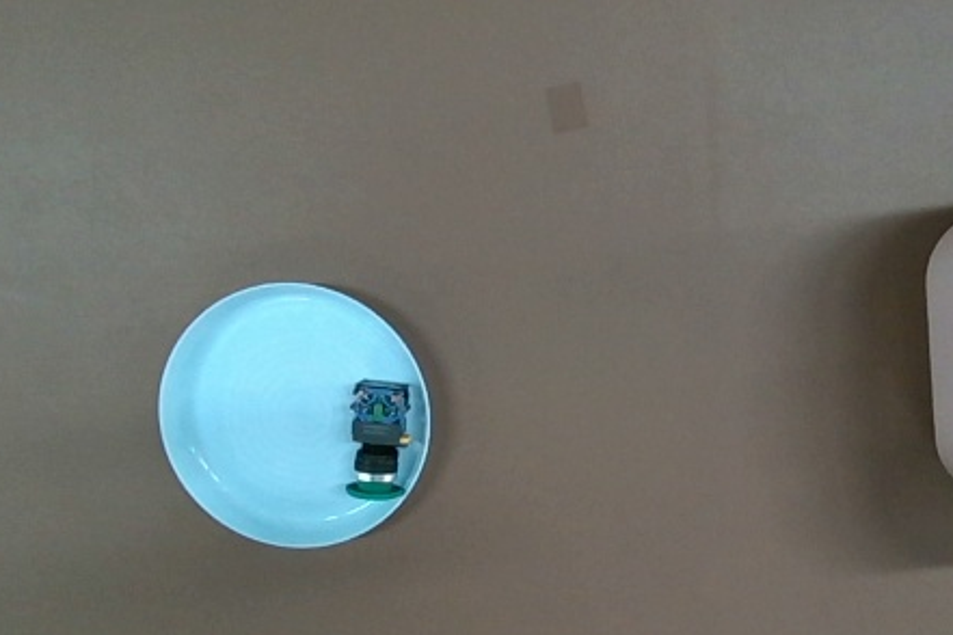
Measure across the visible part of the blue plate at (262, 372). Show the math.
True size ≈ 18.3 cm
Edge pixels: (160, 415), (428, 415)
Apparent size = 428 − 160 = 268 px
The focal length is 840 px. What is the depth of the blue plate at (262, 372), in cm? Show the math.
Distance from the camera = focal length × true size / apparent size = 840 × 18.3 / 268 = 57.4 cm
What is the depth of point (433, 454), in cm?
59.2
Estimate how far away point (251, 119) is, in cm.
55.4
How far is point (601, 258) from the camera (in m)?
0.57
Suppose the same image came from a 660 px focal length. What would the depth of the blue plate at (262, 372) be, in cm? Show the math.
Distance from the camera = focal length × true size / apparent size = 660 × 18.3 / 268 = 45.1 cm
